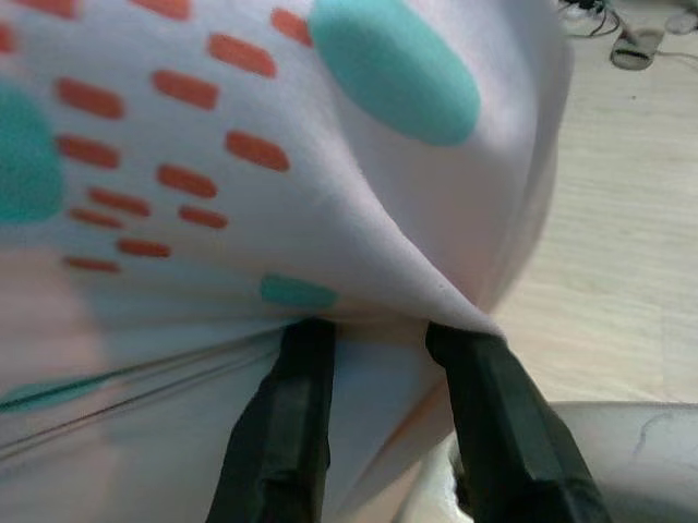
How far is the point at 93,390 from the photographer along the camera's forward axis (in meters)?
0.08

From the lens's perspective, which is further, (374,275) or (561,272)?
(561,272)

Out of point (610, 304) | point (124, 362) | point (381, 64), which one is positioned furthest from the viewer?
point (610, 304)

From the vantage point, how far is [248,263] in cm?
7.1

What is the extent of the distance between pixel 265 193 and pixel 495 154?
0.04 meters

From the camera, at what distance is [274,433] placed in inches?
2.56

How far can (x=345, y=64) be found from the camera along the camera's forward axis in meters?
0.06

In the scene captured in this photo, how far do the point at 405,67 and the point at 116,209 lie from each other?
4.6 cm

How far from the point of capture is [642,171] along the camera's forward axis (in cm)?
87.5

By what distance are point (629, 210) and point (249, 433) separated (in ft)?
3.08

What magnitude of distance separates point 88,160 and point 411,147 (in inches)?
1.86

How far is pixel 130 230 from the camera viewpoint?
0.07 meters

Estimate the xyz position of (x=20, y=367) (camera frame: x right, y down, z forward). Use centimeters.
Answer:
(-5.6, 1.9, 7.5)

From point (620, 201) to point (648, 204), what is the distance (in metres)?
0.05

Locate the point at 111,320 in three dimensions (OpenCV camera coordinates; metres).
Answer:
(-0.041, 0.011, 0.076)

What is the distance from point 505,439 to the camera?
0.218 ft

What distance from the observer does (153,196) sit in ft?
0.21

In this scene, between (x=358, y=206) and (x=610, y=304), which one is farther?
(x=610, y=304)

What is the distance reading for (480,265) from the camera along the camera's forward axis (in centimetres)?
9.3

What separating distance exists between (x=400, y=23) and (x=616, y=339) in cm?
72.2

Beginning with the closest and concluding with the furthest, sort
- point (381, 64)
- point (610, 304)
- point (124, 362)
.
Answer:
point (381, 64)
point (124, 362)
point (610, 304)

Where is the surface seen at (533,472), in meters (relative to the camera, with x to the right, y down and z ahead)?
(0.025, 0.030, 0.061)
